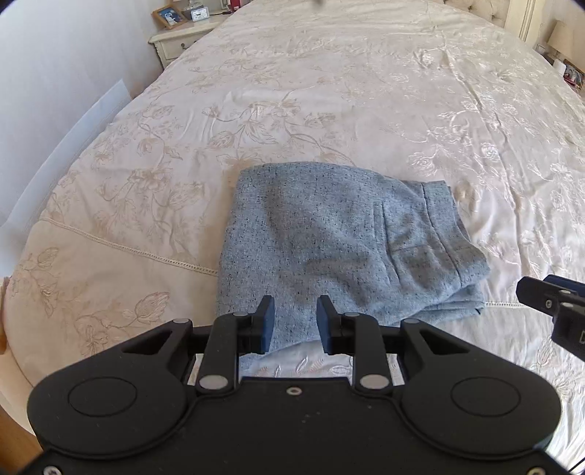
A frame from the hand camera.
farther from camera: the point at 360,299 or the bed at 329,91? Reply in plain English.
Probably the bed at 329,91.

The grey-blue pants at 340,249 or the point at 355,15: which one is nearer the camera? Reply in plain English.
The grey-blue pants at 340,249, I think.

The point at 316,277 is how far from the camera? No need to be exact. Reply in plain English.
That's 282 millimeters.

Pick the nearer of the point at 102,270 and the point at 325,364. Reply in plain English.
The point at 325,364 is closer to the camera.

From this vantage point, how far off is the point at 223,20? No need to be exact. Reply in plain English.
1124 millimeters from the camera.

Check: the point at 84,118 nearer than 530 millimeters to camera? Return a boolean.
false

